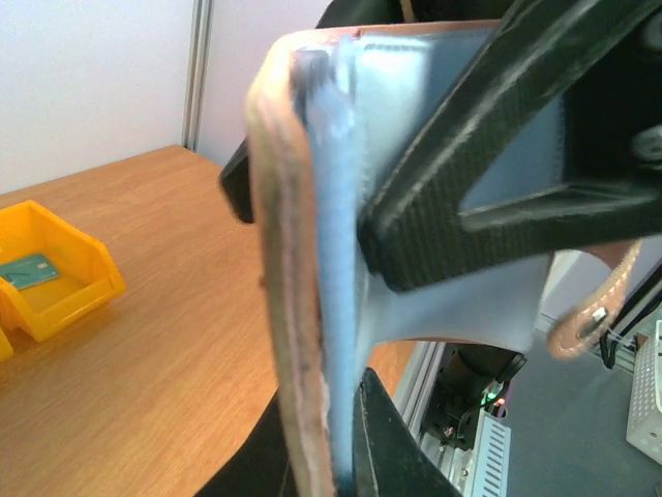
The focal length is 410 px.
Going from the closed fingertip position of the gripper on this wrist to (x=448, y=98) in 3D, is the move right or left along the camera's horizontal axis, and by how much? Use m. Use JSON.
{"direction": "right", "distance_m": 0.019}

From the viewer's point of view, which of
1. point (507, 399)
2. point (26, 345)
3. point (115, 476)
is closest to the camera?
point (115, 476)

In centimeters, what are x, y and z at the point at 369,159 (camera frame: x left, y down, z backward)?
(-0.7, -1.5, -7.2)

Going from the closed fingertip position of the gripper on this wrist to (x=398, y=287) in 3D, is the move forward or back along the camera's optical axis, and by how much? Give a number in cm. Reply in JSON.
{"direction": "back", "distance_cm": 3.0}

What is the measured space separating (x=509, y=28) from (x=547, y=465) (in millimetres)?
626

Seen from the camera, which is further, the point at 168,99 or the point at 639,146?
the point at 168,99

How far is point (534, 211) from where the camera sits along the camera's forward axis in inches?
3.00

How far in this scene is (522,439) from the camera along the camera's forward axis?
21.84 inches

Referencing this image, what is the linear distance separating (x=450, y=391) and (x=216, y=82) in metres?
0.790

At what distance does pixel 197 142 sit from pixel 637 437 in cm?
103.2

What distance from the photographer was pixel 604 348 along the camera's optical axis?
74.8 cm

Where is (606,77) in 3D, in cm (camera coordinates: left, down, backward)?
(-5.5, -3.3, -7.8)

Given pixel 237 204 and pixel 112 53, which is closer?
pixel 237 204

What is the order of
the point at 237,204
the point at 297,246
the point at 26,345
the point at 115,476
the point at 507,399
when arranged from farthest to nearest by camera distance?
the point at 507,399 → the point at 26,345 → the point at 115,476 → the point at 237,204 → the point at 297,246

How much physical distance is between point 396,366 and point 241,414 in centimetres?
24.3

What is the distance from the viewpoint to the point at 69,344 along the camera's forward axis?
0.485 m

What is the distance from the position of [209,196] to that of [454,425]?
2.004 feet

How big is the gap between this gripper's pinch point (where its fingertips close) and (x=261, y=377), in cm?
45.8

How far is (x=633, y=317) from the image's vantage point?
726 millimetres

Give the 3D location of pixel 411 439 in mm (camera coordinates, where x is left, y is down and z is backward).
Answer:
(-13, 31, -64)

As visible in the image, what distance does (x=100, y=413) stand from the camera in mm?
432

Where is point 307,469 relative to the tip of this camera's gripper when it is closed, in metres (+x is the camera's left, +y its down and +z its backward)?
(0.004, 0.003, 0.029)

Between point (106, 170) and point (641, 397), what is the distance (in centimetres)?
102.9

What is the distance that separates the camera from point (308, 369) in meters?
0.069

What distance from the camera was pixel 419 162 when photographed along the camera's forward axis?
2.45 inches

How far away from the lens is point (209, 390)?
0.488 meters

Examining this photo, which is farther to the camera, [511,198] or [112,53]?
[112,53]
